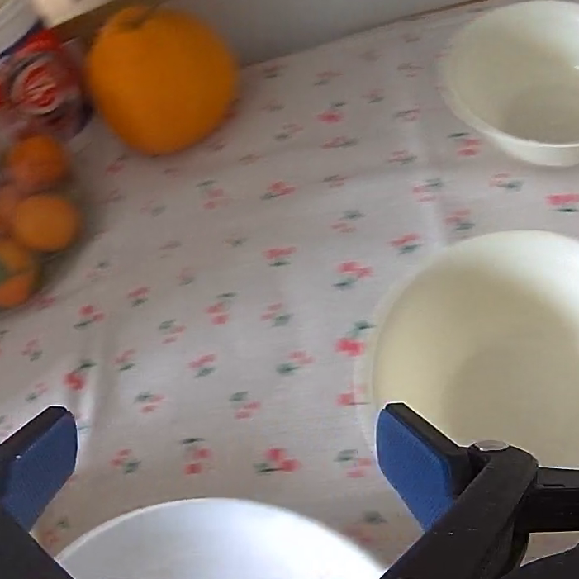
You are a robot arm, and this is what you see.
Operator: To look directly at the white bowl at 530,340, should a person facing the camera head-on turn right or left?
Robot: Left
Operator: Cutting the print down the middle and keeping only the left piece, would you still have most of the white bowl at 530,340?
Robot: No
